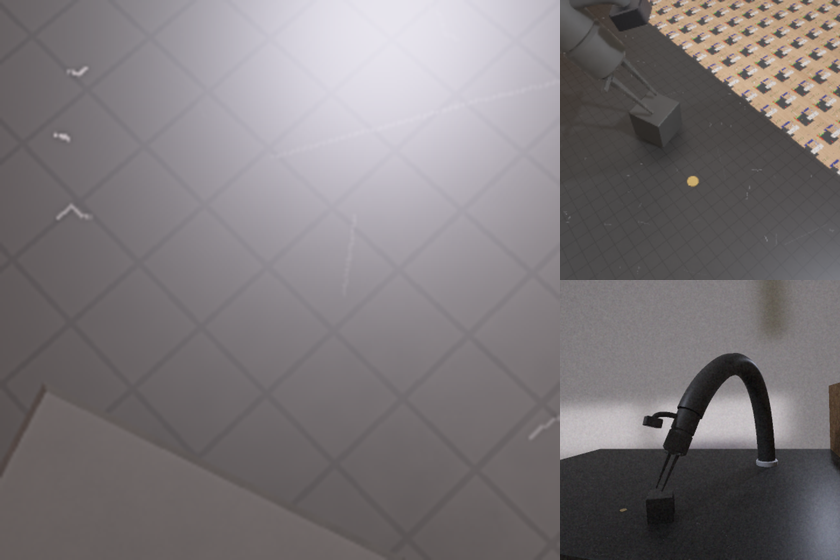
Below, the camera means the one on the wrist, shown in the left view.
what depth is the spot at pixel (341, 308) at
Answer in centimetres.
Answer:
23.4
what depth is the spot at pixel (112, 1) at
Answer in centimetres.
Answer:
25.3
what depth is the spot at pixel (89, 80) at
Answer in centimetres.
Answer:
24.6
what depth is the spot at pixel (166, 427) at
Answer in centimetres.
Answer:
22.3
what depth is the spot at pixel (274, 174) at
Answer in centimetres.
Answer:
24.2
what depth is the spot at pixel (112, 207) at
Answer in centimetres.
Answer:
23.7
